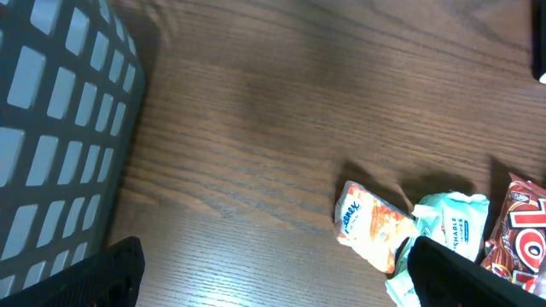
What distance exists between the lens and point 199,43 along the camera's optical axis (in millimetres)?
272

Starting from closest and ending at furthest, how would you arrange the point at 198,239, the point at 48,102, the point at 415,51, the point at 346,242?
1. the point at 48,102
2. the point at 346,242
3. the point at 198,239
4. the point at 415,51

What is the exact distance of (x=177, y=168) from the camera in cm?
25.9

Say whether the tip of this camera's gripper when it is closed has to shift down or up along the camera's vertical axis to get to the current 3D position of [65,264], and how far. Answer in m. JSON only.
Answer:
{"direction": "down", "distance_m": 0.042}

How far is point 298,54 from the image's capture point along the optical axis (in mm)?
273

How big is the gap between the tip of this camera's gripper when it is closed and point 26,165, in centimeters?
12.9

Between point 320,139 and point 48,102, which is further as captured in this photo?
point 320,139

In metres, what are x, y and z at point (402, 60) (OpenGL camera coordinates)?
(0.126, 0.093, -0.274)

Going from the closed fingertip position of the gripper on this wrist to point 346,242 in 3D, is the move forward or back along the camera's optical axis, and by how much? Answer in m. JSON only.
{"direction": "forward", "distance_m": 0.120}

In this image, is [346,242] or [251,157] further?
[251,157]

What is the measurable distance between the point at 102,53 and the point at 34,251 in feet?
0.405

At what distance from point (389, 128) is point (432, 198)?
2.96 inches

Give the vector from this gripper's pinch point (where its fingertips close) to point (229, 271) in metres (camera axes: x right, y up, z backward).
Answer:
(-0.041, -0.073, -0.156)

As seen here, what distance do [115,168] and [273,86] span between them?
0.528ft

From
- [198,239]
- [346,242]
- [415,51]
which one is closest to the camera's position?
[346,242]

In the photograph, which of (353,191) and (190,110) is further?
(190,110)

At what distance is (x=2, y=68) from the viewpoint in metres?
0.109

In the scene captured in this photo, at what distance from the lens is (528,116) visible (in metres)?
0.270

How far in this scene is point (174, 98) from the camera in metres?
0.266

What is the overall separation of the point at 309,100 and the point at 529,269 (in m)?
0.228

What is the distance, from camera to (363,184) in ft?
0.856

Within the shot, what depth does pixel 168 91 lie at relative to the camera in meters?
0.267

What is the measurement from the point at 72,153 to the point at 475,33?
36.7 centimetres

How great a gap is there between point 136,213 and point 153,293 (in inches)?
2.90

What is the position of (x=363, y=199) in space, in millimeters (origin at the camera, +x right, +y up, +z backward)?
(71, -37, -222)

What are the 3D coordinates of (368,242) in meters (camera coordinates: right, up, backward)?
(0.072, -0.069, -0.216)

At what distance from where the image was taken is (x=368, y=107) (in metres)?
0.269
